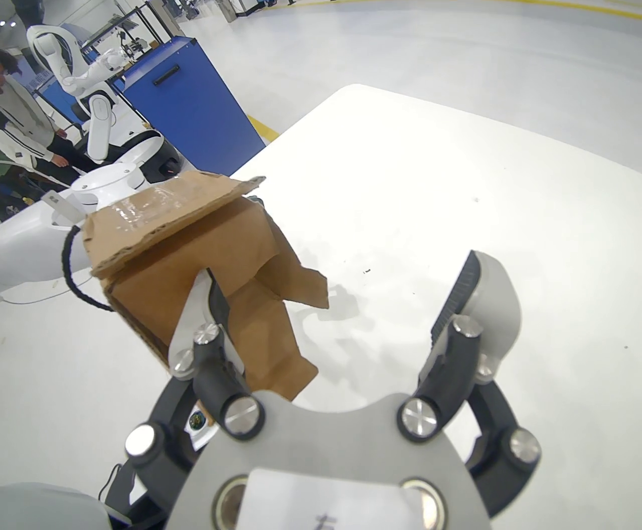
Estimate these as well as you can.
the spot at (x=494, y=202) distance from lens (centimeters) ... 37.6
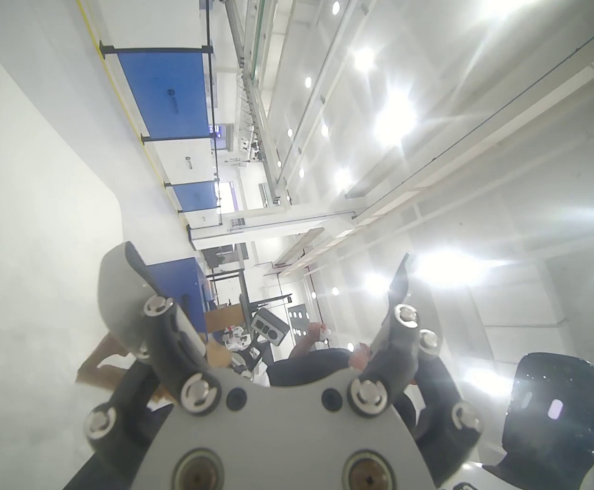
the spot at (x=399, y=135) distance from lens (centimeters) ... 476.4
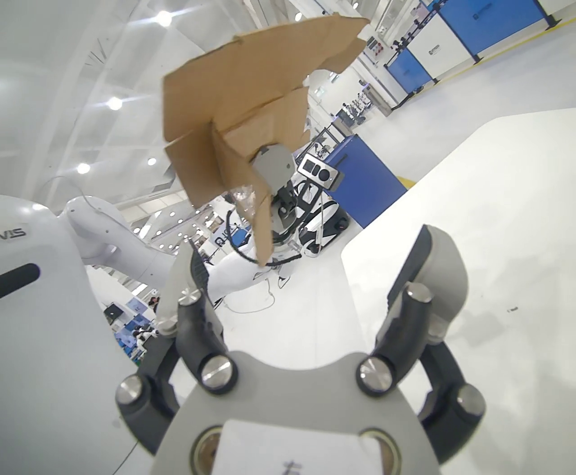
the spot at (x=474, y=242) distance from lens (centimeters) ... 36.8
